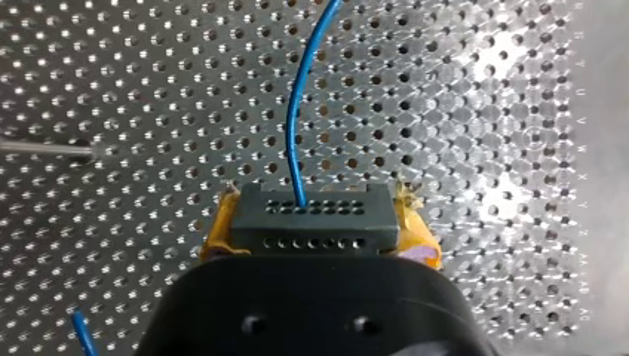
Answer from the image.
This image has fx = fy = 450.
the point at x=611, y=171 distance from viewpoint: 324 mm
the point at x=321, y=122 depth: 332 mm
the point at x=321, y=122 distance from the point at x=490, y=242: 152 mm
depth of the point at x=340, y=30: 334 mm
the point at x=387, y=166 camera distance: 330 mm
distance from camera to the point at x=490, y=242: 327 mm
